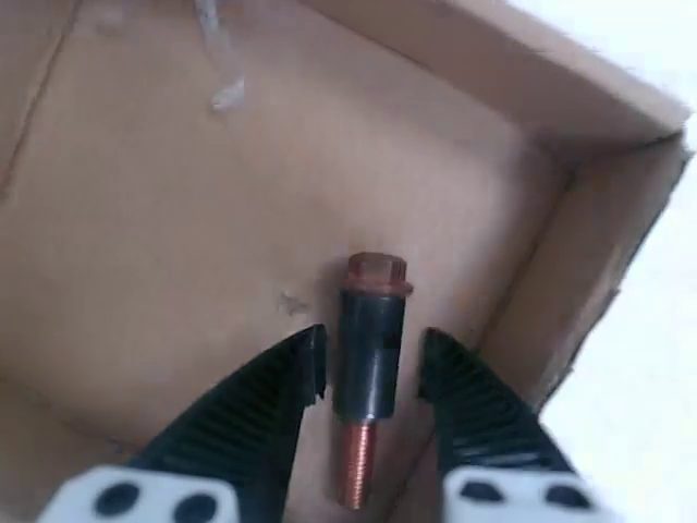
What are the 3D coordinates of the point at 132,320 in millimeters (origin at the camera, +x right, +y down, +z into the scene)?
(-68, 18, 146)

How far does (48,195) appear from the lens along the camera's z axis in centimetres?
14.5

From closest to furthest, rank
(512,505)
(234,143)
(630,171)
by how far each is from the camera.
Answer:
(512,505)
(630,171)
(234,143)

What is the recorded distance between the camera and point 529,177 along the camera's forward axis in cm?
14.4

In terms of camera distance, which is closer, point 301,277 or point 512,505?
point 512,505

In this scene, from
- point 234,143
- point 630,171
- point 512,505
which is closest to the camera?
point 512,505

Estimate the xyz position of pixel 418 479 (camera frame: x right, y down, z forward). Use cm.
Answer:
(1.7, 6.4, 14.5)

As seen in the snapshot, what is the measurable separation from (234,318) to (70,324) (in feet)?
0.16

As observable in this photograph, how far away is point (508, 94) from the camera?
0.13 metres

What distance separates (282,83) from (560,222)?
0.09 metres

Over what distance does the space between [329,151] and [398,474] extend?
3.92 inches

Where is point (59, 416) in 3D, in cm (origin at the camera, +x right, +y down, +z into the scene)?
(-9.1, 4.7, 14.9)

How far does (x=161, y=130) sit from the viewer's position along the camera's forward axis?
143 mm

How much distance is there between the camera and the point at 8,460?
5.24 inches

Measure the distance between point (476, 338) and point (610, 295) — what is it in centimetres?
4.7

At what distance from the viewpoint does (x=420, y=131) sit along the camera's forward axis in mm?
144

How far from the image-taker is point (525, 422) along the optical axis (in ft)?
0.31

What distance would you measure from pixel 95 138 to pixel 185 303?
5.4cm

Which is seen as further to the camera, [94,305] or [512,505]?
[94,305]

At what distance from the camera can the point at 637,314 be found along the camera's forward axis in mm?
146

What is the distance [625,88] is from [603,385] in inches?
3.42

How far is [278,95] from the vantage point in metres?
0.14

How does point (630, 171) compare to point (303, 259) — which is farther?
point (303, 259)
